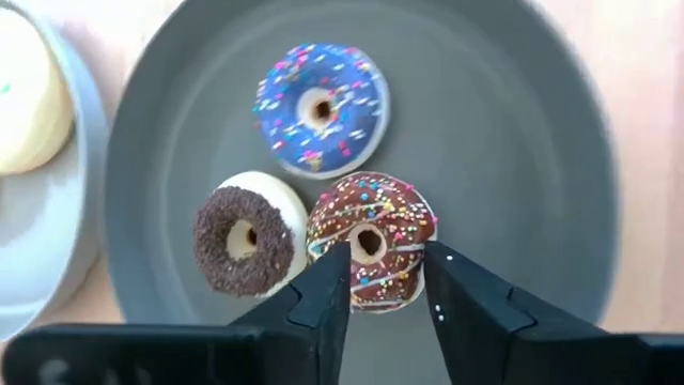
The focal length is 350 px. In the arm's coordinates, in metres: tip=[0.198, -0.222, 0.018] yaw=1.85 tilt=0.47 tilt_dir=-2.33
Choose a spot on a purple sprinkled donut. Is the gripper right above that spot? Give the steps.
Purple sprinkled donut: pixel (321, 107)
Where the gripper would land: (377, 257)
Gap right in the picture ~ -0.021 m
Gap up in the picture ~ 0.053 m
Picture right, in the arm's axes = (cos(yaw), sin(yaw)) = (cos(1.85), sin(1.85)) = (-0.276, 0.961)
Picture up, in the arm's axes = (-sin(yaw), cos(yaw)) = (-0.961, -0.276)
Move = gap right * picture right + gap up * picture up = -0.021 * (-0.276, 0.961) + 0.053 * (-0.961, -0.276) = (-0.045, -0.035) m
Goal = tip + move = (0.198, -0.222) + (-0.045, -0.035) = (0.153, -0.257) m
Distance to move = sqrt((-0.045)**2 + (-0.035)**2) = 0.057 m
Lined up (within 0.02 m)? 0.057 >= 0.02, so no
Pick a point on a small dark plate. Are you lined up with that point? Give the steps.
Small dark plate: pixel (513, 160)
Where the gripper would land: (377, 257)
Gap right in the picture ~ 0.047 m
Gap up in the picture ~ 0.033 m
Picture right, in the arm's axes = (cos(yaw), sin(yaw)) = (cos(1.85), sin(1.85)) = (-0.276, 0.961)
Picture up, in the arm's axes = (-sin(yaw), cos(yaw)) = (-0.961, -0.276)
Move = gap right * picture right + gap up * picture up = 0.047 * (-0.276, 0.961) + 0.033 * (-0.961, -0.276) = (-0.045, 0.036) m
Goal = tip + move = (0.198, -0.222) + (-0.045, 0.036) = (0.153, -0.186) m
Distance to move = sqrt((-0.045)**2 + 0.036**2) = 0.058 m
Lined up (within 0.02 m)? 0.058 >= 0.02, so no
